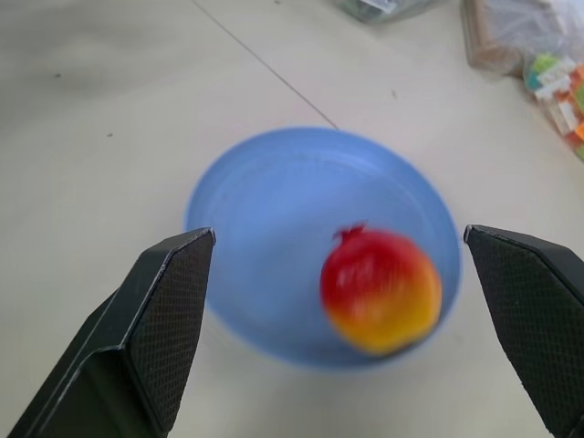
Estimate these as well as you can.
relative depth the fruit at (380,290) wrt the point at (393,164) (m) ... -0.125
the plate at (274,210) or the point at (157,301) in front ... point at (157,301)
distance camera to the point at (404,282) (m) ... 0.188
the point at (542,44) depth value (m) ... 0.473
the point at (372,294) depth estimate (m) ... 0.185
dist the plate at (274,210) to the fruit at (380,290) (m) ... 0.117
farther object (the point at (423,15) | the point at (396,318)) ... point at (423,15)
